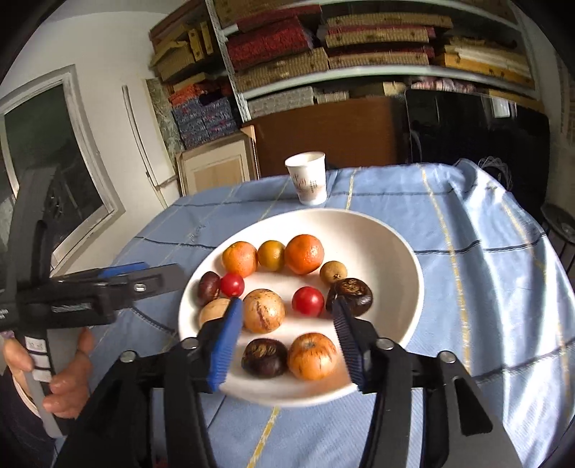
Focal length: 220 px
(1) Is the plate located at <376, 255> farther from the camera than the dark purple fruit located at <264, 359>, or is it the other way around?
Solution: The plate
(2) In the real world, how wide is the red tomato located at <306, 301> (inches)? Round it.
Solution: About 1 in
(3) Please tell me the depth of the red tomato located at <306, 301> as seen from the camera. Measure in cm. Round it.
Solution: About 20 cm
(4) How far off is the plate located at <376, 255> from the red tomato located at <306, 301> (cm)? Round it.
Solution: About 10 cm
